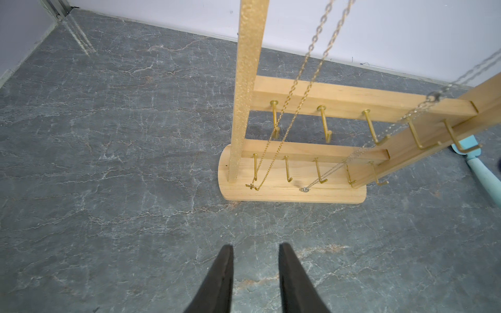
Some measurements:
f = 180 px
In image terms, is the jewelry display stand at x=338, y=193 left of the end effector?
Nope.

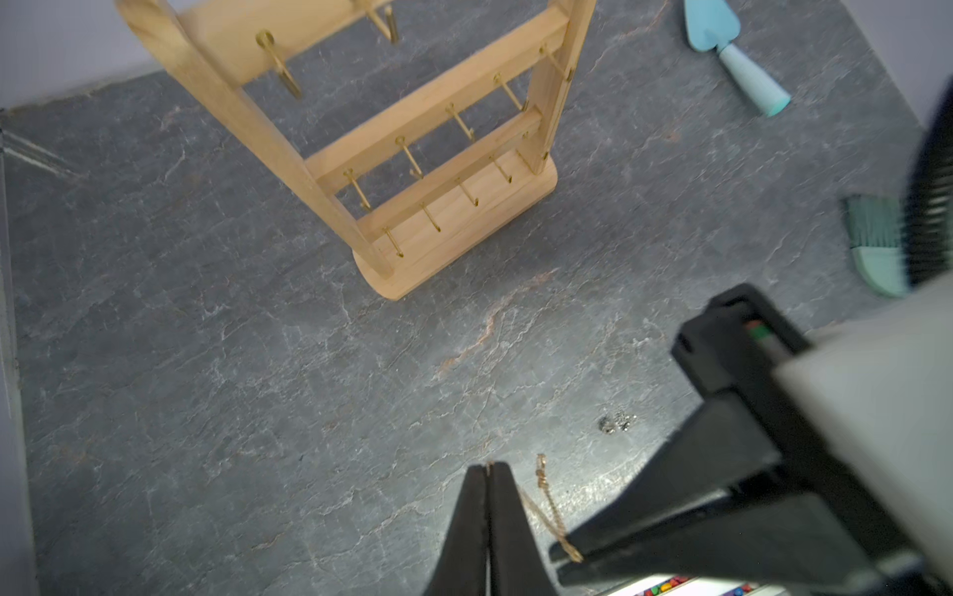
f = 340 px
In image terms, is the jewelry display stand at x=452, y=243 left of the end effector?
Yep.

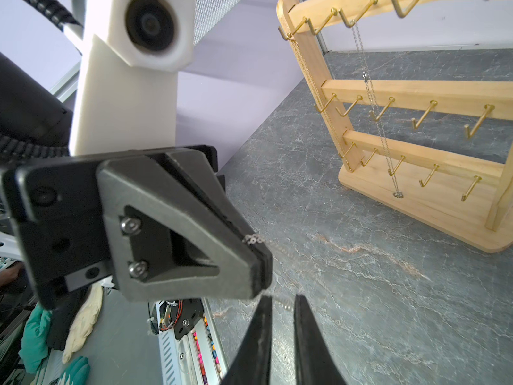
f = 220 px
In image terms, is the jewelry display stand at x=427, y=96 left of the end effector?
Nope.

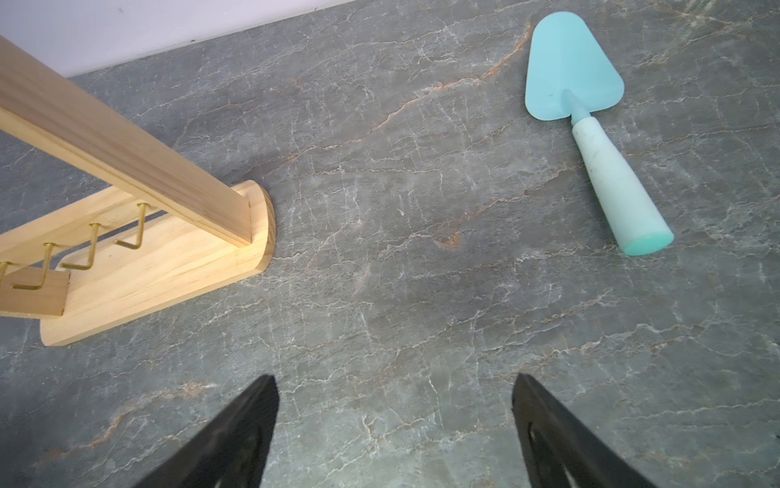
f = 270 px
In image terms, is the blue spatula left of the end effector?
Nope.

